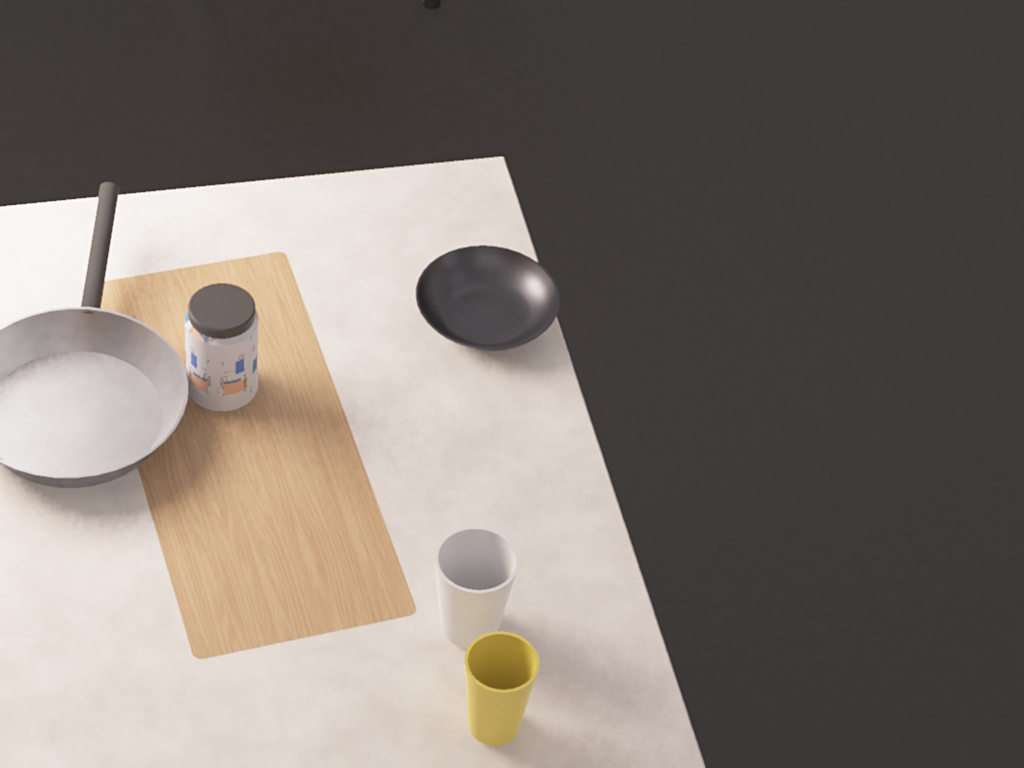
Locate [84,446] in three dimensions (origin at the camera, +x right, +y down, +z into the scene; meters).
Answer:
(-0.446, 0.065, 2.738)

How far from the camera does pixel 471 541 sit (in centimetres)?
258.4

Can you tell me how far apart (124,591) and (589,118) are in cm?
177.0

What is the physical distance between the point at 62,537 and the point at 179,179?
1445 millimetres

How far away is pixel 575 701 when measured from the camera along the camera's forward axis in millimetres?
2574

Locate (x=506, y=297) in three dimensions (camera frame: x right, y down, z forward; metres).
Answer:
(-0.006, -0.097, 2.933)

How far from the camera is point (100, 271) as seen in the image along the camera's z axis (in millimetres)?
2843

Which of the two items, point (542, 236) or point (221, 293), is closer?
point (221, 293)

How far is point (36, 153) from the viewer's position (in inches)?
159.07

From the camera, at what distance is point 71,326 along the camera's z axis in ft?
9.247

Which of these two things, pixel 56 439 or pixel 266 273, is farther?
pixel 266 273

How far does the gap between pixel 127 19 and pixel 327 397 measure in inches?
64.20

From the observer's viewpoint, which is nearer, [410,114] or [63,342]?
[63,342]

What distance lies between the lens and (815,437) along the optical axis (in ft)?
12.373

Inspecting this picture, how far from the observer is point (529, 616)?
2.640 m

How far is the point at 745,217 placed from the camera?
13.347 feet

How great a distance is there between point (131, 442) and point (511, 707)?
1.772 ft

